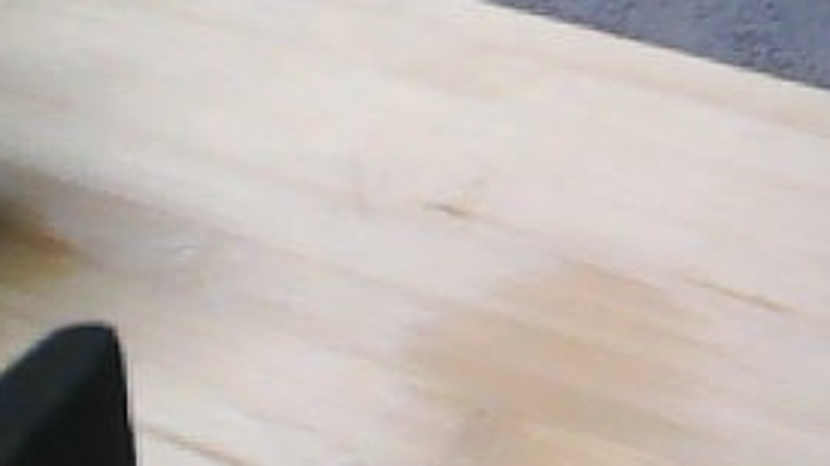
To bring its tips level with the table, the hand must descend 17 cm.
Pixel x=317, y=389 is 2 cm above the table.
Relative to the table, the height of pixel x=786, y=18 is 0 cm.
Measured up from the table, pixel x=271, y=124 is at 2 cm.
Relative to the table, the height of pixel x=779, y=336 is 2 cm.
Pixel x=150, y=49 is 2 cm above the table.
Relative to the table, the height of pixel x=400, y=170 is 2 cm.
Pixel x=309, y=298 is 2 cm above the table.
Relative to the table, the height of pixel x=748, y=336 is 2 cm.
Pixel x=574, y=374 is 2 cm above the table.
